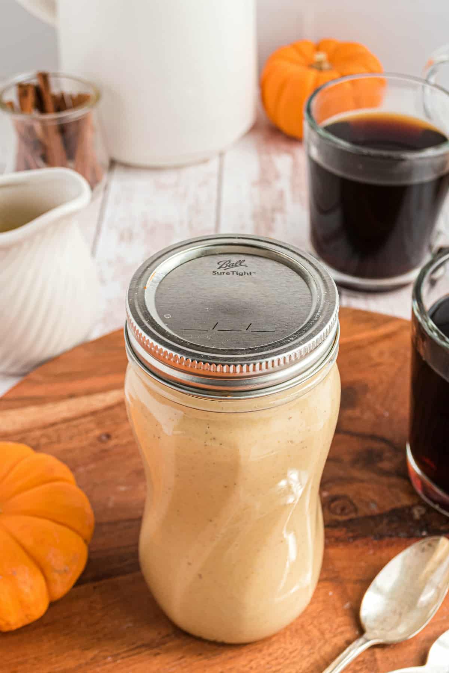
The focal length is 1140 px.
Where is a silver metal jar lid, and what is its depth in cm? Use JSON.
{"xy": [232, 315], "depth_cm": 45.4}
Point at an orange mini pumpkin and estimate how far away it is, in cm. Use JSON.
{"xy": [309, 76], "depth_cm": 93.6}
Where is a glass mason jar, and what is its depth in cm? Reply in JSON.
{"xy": [233, 430], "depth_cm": 45.0}
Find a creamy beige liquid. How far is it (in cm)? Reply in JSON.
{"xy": [233, 503], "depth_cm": 47.7}
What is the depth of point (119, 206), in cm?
90.8
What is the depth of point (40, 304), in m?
0.697
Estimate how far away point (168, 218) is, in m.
0.889
